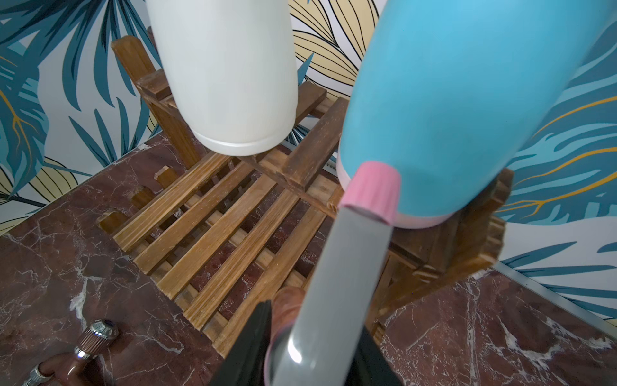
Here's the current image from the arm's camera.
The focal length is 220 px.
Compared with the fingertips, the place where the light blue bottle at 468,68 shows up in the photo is higher.
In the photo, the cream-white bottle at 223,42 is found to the left of the gripper.
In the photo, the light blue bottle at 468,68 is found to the right of the gripper.
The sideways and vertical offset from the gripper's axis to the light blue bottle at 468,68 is 5.0 centimeters to the right and 8.9 centimeters up.
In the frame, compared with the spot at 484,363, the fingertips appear higher.
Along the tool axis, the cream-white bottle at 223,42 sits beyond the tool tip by 5.8 centimeters.
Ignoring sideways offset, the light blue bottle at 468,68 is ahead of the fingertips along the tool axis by 1.3 centimeters.
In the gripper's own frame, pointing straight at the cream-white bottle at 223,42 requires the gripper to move up.
